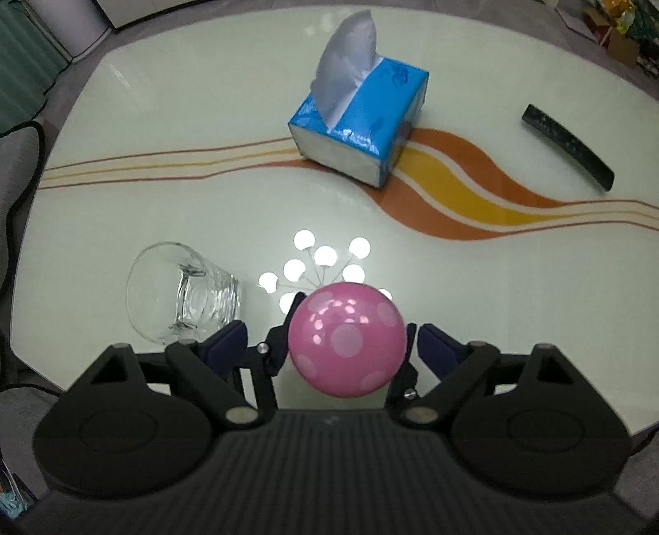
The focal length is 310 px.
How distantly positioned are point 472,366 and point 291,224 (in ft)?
0.865

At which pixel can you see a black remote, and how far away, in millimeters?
[569, 146], 309 millimeters

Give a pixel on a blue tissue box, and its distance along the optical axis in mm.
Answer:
(363, 124), 255 mm

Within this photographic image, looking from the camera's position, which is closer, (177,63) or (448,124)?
(448,124)

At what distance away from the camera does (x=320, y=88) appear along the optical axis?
22.6cm

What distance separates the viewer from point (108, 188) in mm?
352

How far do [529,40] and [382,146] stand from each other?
48.1 cm

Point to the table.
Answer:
(165,206)

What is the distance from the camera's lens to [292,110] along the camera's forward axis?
1.180 feet

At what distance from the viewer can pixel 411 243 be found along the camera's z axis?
0.996 ft

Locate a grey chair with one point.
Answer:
(17, 173)

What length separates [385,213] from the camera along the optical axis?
12.30 inches

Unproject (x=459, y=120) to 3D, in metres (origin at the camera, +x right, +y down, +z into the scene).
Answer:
(0.160, -0.174, 0.335)

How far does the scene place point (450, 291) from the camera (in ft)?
0.955

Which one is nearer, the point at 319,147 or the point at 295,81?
the point at 319,147

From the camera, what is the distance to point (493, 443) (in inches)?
1.72

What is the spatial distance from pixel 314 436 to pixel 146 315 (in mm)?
238

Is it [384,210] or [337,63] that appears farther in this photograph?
[384,210]

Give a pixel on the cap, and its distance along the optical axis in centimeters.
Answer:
[346, 340], 14.8 centimeters

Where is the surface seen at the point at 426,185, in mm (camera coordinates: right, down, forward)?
(102, -80, 316)

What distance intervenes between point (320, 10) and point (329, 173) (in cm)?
36.9

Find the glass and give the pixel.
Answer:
(185, 305)

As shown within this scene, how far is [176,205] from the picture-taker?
1.097 feet
